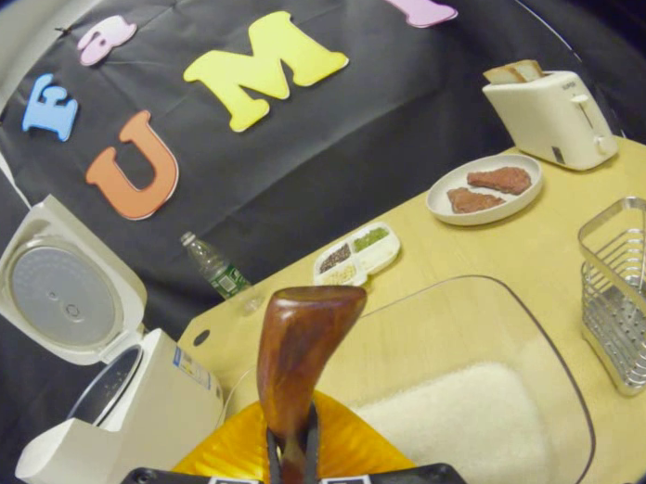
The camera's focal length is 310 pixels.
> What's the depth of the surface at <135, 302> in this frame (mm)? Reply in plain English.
It's about 301 mm away.
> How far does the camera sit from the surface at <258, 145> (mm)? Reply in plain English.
Maybe 703 mm.
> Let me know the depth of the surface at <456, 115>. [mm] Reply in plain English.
The depth is 622 mm.
